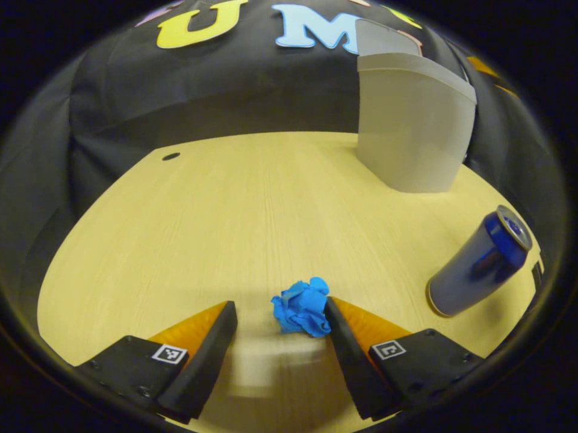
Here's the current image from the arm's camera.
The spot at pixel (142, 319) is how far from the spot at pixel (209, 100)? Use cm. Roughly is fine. 67
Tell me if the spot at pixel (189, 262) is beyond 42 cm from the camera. no
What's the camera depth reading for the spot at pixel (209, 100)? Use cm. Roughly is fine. 48
